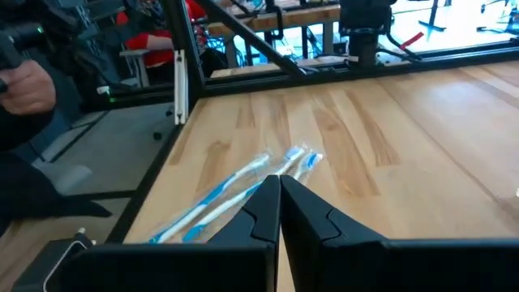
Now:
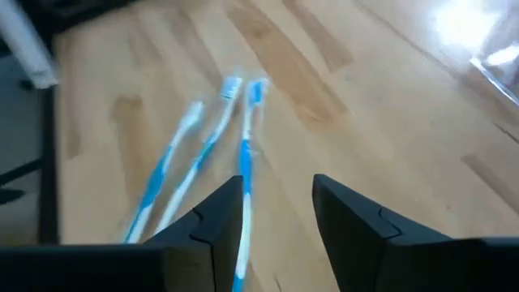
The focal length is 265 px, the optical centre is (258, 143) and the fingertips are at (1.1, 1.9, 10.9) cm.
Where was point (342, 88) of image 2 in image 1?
[382, 179]
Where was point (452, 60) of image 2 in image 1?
[497, 188]
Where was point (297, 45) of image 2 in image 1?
[356, 142]
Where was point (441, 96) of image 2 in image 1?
[473, 210]
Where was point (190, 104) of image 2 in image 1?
[260, 154]
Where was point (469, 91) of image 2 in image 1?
[504, 213]
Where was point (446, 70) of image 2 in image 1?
[488, 193]
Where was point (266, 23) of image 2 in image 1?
[340, 124]
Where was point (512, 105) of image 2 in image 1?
out of view
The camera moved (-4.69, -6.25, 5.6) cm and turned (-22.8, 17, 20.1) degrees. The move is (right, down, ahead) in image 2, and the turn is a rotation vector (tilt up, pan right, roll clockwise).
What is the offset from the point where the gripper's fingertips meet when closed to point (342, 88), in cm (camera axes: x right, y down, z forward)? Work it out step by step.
Same point in image 1: (382, 179)
Lens distortion: small
Corrected for the turn = (382, 179) rotated by (22.8, -17, -20.1) degrees = (286, 44)
Disparity in x = 286 - 342 = -56 px
Pixels from centre = 286 - 258 = 28 px
Depth = (focal length * move right - pixels from centre * move ahead) / disparity = (265 * (-4.69) - 28 * 5.6) / (-56) = (-1242.85 - 156.8) / (-56) = -1399.65 / (-56) = 25.0 cm
Right of the camera = (x - centre x) * depth / focal length = (342 - 258) * 25.0 / 265 = 7.9 cm
Down from the camera = (y - centre y) * depth / focal length = (88 - 143) * 25.0 / 265 = -5.2 cm
From the fingertips = (right, down, depth) - fingertips = (7.9, -5.2, 25.0) - (1.1, 1.9, 10.9) = (6.8, -7.1, 14.1) cm
Would closing now pinch that exact spot? no
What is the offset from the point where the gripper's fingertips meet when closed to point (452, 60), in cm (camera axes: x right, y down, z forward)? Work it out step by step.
Same point in image 1: (497, 188)
Lens distortion: small
Corrected for the turn = (497, 188) rotated by (22.8, -17, -20.1) degrees = (376, 21)
Disparity in x = 376 - 452 = -76 px
Pixels from centre = 376 - 258 = 118 px
Depth = (focal length * move right - pixels from centre * move ahead) / disparity = (265 * (-4.69) - 118 * 5.6) / (-76) = (-1242.85 - 660.8) / (-76) = -1903.65 / (-76) = 25.0 cm
Right of the camera: about 18.6 cm
Down from the camera: about -7.9 cm
From the fingertips = (right, down, depth) - fingertips = (18.6, -7.9, 25.0) - (1.1, 1.9, 10.9) = (17.5, -9.8, 14.1) cm
Would closing now pinch that exact spot? no
